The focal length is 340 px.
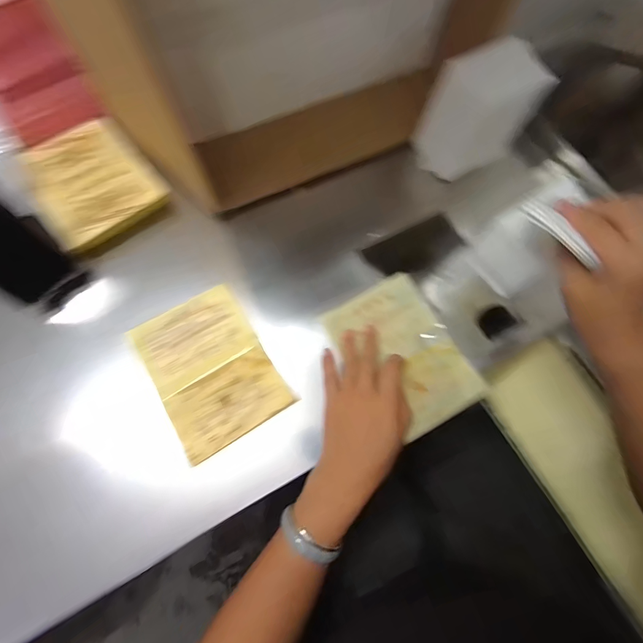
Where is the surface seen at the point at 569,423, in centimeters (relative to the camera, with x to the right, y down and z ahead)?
(31.0, 12.7, 42.7)

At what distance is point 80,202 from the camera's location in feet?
1.309

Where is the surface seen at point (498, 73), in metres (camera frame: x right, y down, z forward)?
(0.207, -0.290, 0.399)

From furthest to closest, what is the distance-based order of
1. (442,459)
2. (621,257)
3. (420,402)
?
(442,459) → (420,402) → (621,257)

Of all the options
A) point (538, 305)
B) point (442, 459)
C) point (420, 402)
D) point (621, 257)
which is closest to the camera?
point (621, 257)

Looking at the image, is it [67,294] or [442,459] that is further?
[442,459]

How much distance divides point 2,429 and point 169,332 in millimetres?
379

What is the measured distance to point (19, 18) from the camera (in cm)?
35.5

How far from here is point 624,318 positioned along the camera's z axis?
0.273m

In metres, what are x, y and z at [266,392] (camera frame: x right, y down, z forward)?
(-0.058, 0.076, 0.364)

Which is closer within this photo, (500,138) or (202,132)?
(202,132)

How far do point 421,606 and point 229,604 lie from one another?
206mm

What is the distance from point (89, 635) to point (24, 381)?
0.853 meters

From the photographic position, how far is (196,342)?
37.2 centimetres

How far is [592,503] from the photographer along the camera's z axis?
414 millimetres

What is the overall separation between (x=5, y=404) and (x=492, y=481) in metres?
0.732

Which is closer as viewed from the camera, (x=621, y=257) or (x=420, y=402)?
(x=621, y=257)

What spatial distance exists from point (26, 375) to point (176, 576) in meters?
0.705

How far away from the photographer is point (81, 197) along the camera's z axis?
0.402 metres

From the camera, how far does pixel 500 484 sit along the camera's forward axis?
482mm

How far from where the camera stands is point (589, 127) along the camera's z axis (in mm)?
1112

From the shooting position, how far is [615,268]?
0.263m

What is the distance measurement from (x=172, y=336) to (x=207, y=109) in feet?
0.836
